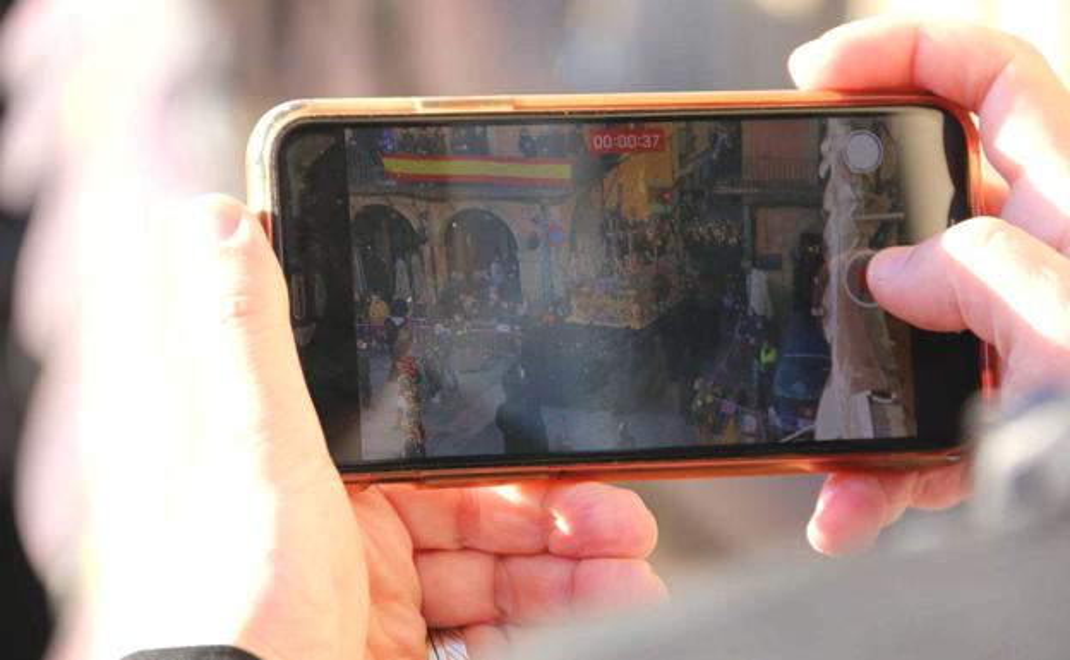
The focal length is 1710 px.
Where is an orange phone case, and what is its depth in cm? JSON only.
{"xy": [585, 107], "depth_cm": 34.4}
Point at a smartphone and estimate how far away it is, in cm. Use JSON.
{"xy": [614, 283], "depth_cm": 34.6}
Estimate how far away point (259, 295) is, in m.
0.306
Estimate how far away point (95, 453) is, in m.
0.401
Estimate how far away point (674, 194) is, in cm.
34.7
